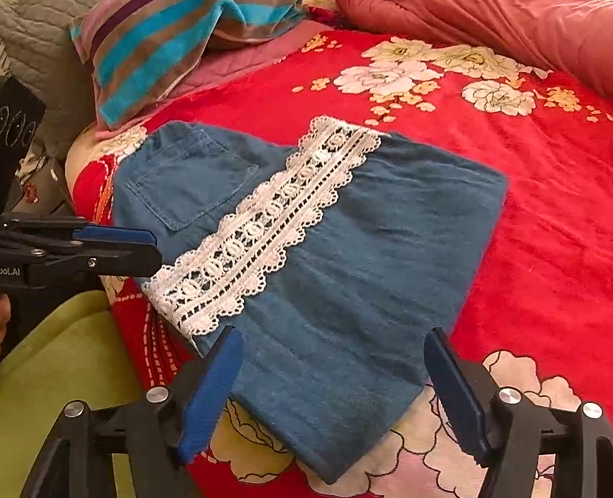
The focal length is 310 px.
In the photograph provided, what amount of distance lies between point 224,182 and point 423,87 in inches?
11.70

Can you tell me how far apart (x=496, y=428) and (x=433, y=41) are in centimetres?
73.8

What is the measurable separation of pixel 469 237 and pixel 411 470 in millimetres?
135

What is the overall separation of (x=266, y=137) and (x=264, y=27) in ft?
1.592

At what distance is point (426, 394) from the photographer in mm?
128

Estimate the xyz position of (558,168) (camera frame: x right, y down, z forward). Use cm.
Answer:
(24.6, -8.2, 22.6)

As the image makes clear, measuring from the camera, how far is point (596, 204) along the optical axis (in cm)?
18.5

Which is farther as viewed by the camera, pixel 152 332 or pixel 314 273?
pixel 152 332

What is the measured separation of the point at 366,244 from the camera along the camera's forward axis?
0.603 feet

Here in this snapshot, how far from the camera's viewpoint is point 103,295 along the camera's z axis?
275mm

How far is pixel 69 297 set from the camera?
244 mm

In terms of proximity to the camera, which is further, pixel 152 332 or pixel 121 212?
pixel 121 212

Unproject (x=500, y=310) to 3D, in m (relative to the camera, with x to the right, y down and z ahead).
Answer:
(0.109, 0.035, 0.150)

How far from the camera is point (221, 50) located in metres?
0.617

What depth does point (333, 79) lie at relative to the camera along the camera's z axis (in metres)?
0.444

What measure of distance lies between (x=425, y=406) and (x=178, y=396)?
10.8 centimetres

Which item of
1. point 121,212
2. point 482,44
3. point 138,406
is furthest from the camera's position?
point 482,44

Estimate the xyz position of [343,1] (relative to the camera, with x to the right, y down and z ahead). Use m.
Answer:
(0.085, -0.689, 0.663)

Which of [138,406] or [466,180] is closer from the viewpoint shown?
[138,406]

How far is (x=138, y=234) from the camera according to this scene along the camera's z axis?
0.188 meters

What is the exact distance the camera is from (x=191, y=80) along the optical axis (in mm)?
605

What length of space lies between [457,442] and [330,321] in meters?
0.090

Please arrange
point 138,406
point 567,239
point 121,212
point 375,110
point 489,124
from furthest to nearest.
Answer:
point 375,110, point 489,124, point 121,212, point 567,239, point 138,406
